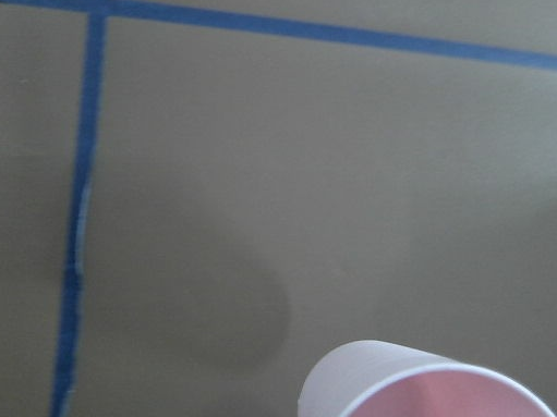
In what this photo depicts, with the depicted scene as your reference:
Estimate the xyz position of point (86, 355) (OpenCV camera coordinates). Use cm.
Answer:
(-9.6, 7.4, 25.4)

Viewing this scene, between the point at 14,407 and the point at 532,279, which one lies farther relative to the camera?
the point at 532,279

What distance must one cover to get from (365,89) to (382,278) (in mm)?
110

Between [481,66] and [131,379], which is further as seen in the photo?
[481,66]

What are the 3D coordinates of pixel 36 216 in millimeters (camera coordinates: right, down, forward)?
(-121, 4, 252)

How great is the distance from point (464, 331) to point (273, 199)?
0.455 ft

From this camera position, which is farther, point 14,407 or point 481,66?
point 481,66

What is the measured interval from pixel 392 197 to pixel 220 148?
104mm

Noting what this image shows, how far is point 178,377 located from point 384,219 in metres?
0.143

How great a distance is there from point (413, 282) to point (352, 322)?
0.044 metres

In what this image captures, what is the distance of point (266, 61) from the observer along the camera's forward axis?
0.285 m

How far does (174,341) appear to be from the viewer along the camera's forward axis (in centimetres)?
26.4

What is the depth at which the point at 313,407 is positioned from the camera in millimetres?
189

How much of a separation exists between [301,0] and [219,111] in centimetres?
8.2

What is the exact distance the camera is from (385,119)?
29.9 cm

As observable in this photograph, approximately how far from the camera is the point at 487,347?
0.305m

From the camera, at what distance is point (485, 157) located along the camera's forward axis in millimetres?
312

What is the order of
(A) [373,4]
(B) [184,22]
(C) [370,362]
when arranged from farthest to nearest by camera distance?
1. (A) [373,4]
2. (B) [184,22]
3. (C) [370,362]

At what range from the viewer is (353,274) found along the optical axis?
0.947 feet

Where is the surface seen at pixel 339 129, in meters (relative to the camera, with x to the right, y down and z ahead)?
(0.035, -0.046, 0.292)

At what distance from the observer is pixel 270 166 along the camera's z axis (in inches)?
11.09

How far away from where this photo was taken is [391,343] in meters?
0.263

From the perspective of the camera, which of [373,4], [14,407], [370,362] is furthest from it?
[373,4]
